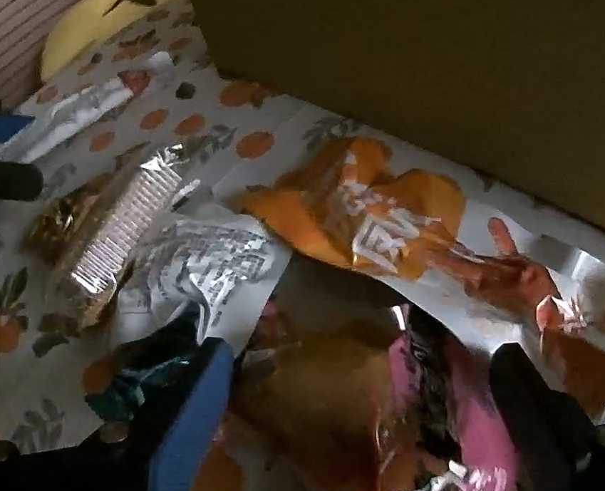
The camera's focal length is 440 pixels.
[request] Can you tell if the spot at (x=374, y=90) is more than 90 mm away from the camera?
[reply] yes
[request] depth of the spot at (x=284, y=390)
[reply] 109 mm
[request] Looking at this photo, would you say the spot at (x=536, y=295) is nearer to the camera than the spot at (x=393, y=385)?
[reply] no
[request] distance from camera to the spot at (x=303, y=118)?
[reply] 231 mm
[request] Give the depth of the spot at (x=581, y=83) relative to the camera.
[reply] 112 mm
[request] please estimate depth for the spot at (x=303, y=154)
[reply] 214 mm
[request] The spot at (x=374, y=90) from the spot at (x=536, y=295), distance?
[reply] 116 mm
